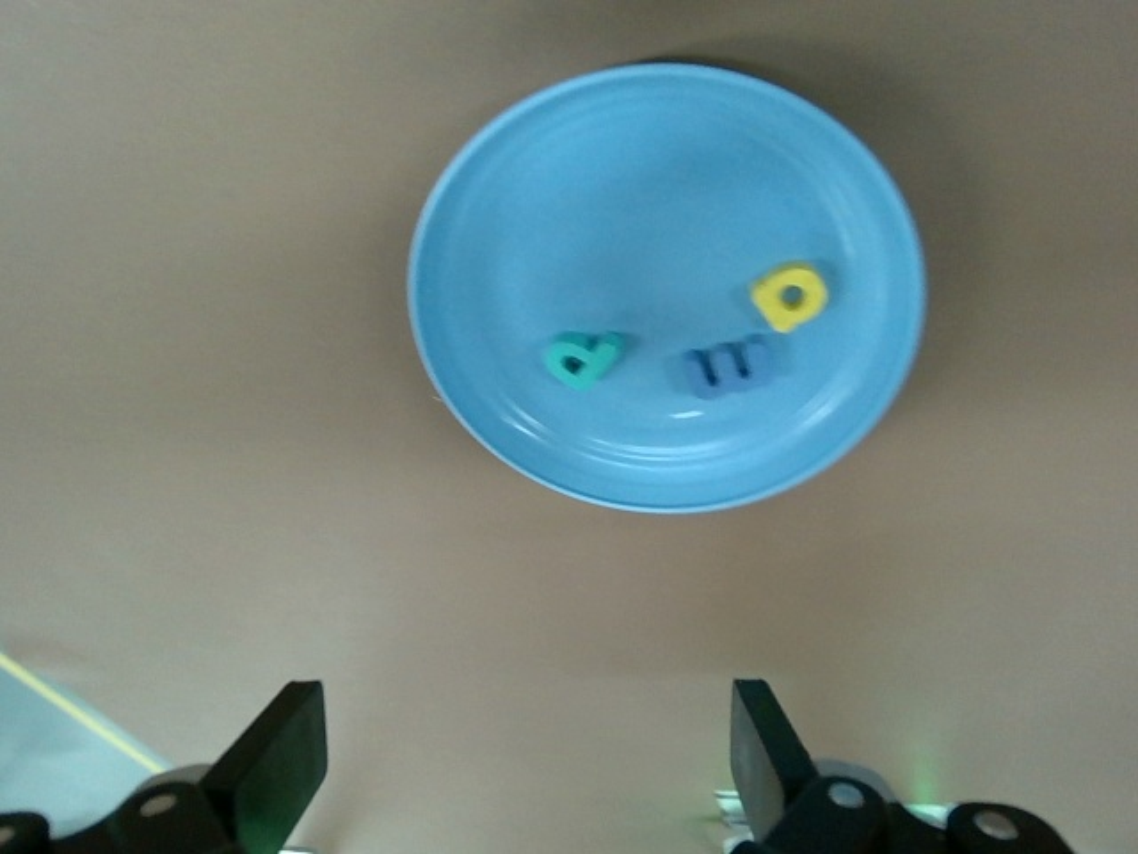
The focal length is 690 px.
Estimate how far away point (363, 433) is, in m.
0.359
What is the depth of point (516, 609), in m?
0.439
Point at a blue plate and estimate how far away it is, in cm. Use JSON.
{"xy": [534, 178], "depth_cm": 25.5}
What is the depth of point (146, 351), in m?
0.342
